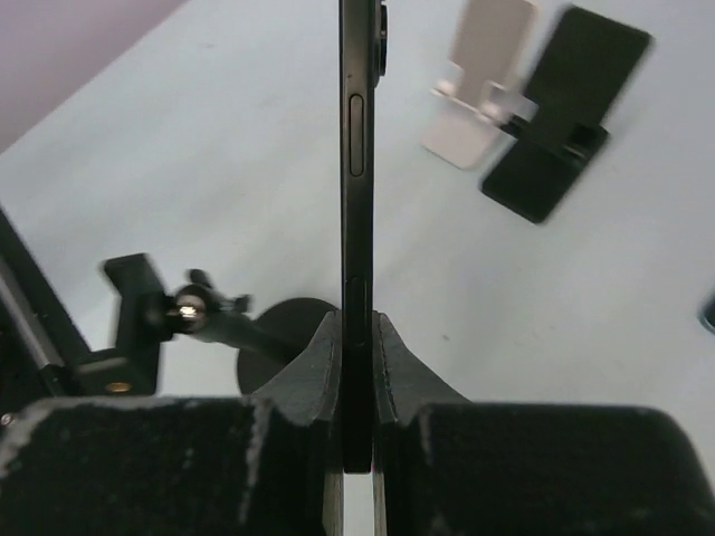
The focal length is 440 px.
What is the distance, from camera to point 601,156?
0.392 metres

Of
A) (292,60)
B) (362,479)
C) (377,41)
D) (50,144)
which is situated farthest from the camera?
(50,144)

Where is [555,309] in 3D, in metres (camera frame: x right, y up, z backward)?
(0.157, -0.031, -0.353)

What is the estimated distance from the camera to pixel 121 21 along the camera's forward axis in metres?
0.603

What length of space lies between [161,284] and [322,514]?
20.3cm

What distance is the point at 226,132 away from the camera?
0.497 meters

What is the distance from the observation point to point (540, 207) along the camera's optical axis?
1.249 ft

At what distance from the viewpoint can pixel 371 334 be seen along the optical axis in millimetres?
113

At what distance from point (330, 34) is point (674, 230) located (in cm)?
42.0

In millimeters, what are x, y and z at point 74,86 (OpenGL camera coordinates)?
(-412, 264, -618)

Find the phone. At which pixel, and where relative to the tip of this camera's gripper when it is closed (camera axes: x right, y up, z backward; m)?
(358, 168), offset (0.000, 0.041, 0.046)

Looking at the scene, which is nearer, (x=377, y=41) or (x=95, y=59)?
(x=377, y=41)

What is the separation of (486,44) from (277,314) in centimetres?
29.1

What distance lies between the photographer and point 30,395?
0.420 m

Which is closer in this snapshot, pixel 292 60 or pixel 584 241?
pixel 584 241

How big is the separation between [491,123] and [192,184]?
31.7cm

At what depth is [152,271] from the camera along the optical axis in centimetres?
23.5

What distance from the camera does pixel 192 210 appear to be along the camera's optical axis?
18.38 inches
